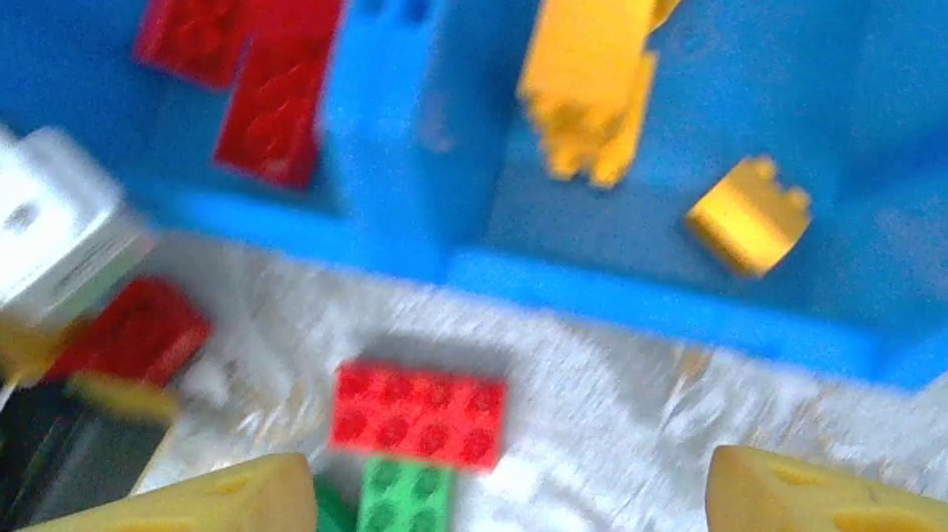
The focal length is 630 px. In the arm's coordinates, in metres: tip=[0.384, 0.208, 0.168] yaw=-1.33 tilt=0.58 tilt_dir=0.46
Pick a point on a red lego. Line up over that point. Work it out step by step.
Red lego: at (394, 411)
Going straight down, the gripper lands at: (566, 385)
Error right in the image ≈ -0.063 m
Error up in the image ≈ -0.008 m
Image right, in the arm's axes = (cos(yaw), sin(yaw)) = (cos(-1.33), sin(-1.33)) = (0.238, -0.971)
Image up, in the arm's axes = (-sin(yaw), cos(yaw)) = (0.971, 0.238)
Move = error right * image right + error up * image up = -0.063 * (0.238, -0.971) + (-0.008) * (0.971, 0.238) = (-0.023, 0.059) m
Target = tip + move = (0.384, 0.208) + (-0.023, 0.059) = (0.361, 0.267) m
Distance to move = sqrt((-0.023)^2 + 0.059^2) = 0.063 m
Lined up before the move (within 0.02 m)? 0.063 >= 0.02, so no
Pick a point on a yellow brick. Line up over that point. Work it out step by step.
Yellow brick: at (752, 221)
Going straight down, the gripper lands at: (566, 385)
Error right in the image ≈ 0.064 m
Error up in the image ≈ 0.055 m
Image right, in the arm's axes = (cos(yaw), sin(yaw)) = (cos(-1.33), sin(-1.33)) = (0.238, -0.971)
Image up, in the arm's axes = (-sin(yaw), cos(yaw)) = (0.971, 0.238)
Move = error right * image right + error up * image up = 0.064 * (0.238, -0.971) + 0.055 * (0.971, 0.238) = (0.069, -0.049) m
Target = tip + move = (0.384, 0.208) + (0.069, -0.049) = (0.453, 0.159) m
Distance to move = sqrt(0.069^2 + (-0.049)^2) = 0.085 m
Lined up before the move (within 0.02 m)? 0.085 >= 0.02, so no
